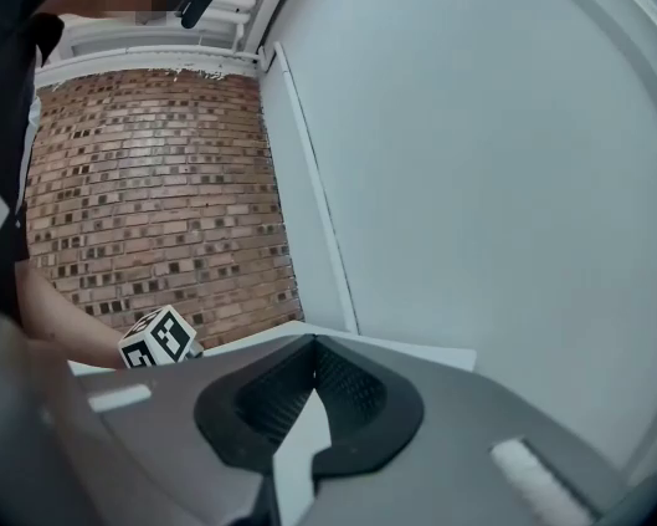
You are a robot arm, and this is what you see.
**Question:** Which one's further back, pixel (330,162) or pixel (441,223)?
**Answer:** pixel (330,162)

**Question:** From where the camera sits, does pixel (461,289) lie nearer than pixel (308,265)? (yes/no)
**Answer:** yes

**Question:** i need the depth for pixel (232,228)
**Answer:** The camera is 839 millimeters from pixel (232,228).

